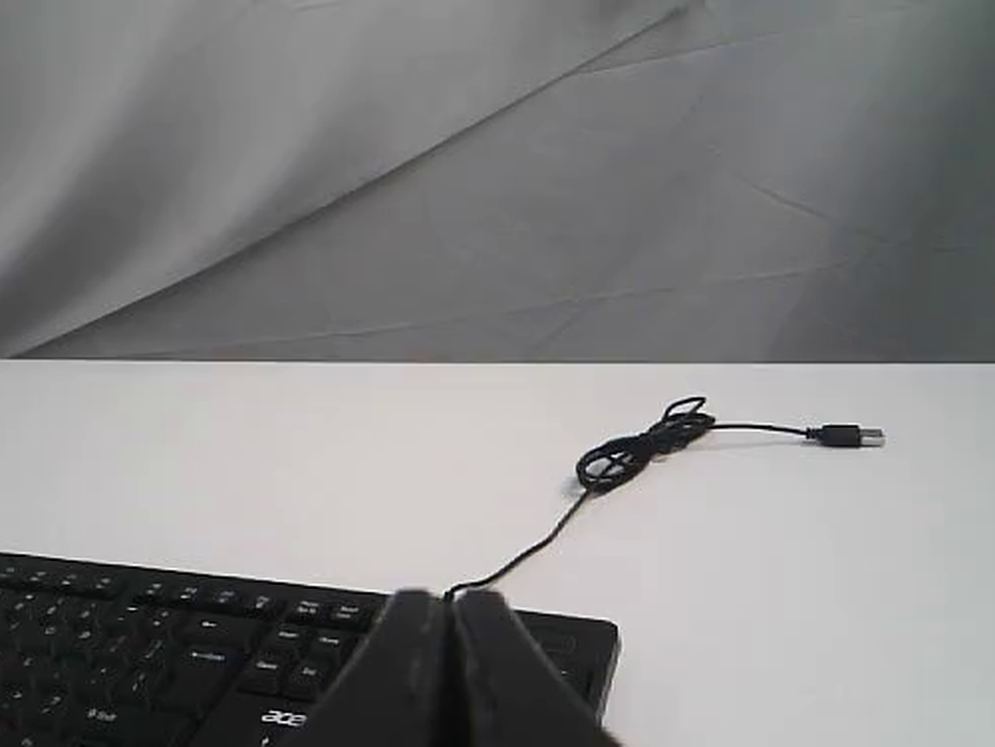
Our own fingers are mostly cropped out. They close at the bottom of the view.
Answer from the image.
[request] Going 10 centimeters along the direction the fingers point: short of the keyboard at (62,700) still?
A. Yes
B. No
[reply] A. Yes
[request] How much left-right adjustment before the fingers are lined up with the keyboard?
A. right: 15 centimeters
B. left: 15 centimeters
[reply] B. left: 15 centimeters
